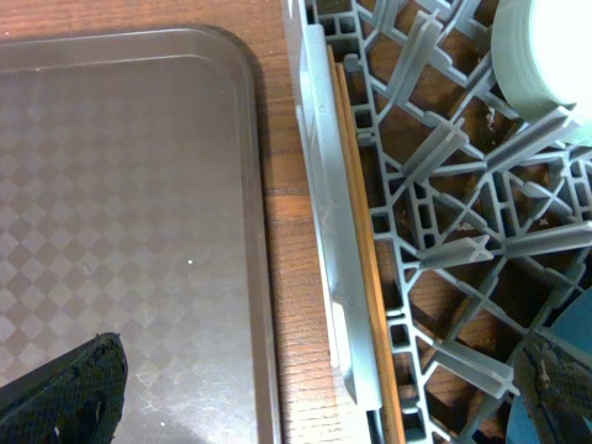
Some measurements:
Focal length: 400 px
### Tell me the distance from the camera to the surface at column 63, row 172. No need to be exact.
about 11 inches

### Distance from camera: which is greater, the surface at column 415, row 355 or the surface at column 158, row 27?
the surface at column 158, row 27

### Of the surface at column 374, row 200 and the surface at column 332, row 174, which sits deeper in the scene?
the surface at column 374, row 200

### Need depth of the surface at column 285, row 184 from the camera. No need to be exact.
about 10 inches

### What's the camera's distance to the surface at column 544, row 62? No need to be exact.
about 7 inches

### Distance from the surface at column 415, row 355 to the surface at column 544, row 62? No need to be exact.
about 6 inches

